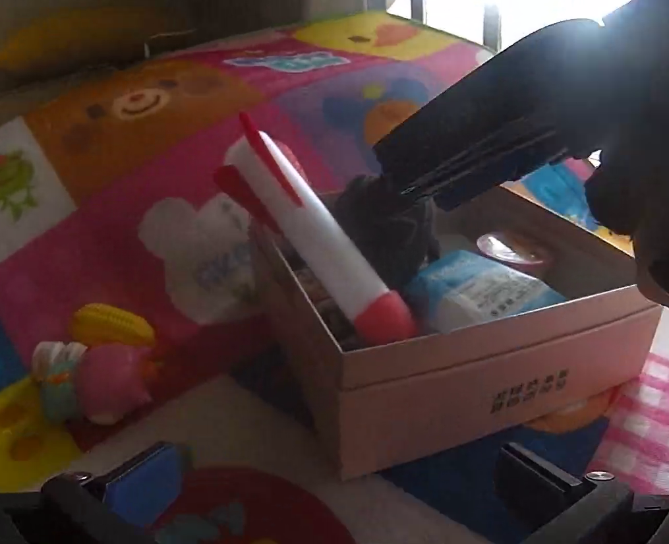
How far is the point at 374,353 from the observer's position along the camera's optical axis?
0.180 meters

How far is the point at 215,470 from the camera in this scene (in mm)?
212

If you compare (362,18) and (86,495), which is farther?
(362,18)

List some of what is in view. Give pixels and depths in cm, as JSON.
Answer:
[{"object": "rocket", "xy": [314, 233], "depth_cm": 27.1}]

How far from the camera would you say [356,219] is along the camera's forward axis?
297 millimetres

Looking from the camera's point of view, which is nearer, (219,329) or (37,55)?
(219,329)

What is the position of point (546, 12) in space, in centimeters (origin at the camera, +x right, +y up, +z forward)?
(104.3, 132.7, 205.8)

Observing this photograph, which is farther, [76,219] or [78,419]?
[76,219]

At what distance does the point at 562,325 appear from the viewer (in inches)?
8.22

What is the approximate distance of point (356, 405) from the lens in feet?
0.607

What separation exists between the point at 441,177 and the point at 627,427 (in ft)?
0.576

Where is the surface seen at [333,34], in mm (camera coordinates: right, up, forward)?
(-2, 331, 631)

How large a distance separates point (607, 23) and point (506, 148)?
0.052 meters

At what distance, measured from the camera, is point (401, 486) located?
0.660ft

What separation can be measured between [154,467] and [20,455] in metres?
0.169

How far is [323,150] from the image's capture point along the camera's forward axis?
1.381 feet

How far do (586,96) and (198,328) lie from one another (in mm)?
279

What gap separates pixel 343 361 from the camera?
178 millimetres
